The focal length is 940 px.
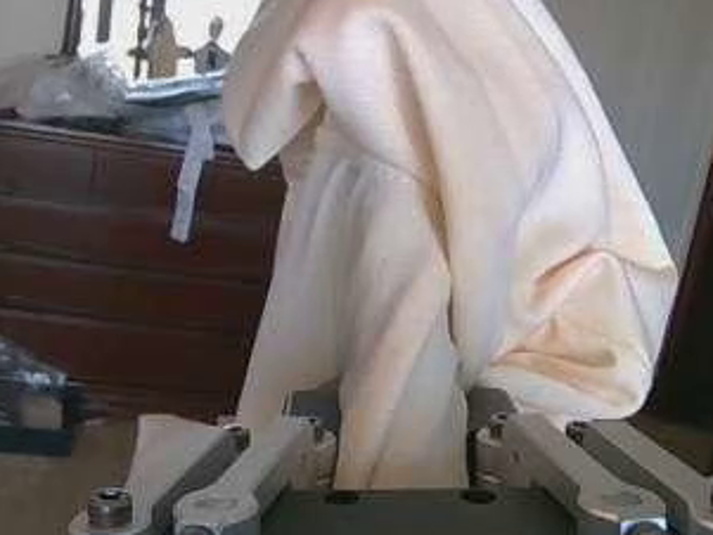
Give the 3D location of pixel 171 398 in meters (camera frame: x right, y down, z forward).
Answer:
(-0.591, 0.416, 3.013)

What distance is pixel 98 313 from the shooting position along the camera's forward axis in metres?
2.89

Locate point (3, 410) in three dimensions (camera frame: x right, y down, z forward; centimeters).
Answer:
(-102.4, 41.3, 272.3)

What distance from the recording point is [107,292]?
288.3cm

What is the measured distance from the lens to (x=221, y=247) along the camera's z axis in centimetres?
292.8

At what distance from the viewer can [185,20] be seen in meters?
3.12

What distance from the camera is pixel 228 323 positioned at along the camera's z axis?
300.5 cm

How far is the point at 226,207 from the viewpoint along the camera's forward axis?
2895mm

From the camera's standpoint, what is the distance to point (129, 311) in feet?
9.56

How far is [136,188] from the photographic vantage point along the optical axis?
281.8 centimetres

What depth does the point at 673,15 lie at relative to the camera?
11.664 feet
